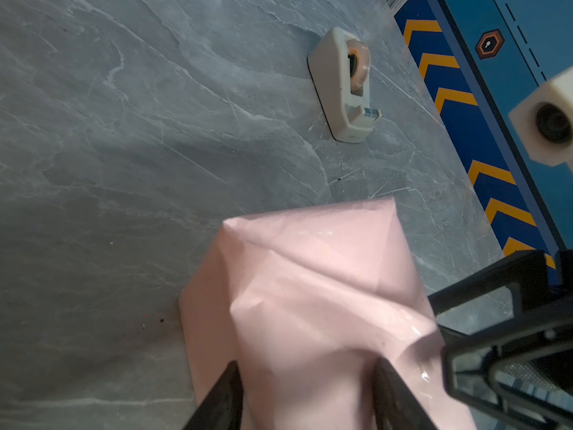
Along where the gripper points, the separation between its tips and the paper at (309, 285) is 7 millimeters.
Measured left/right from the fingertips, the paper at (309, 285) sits 1 millimeter right.
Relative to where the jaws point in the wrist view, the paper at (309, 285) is 32 millimeters up.
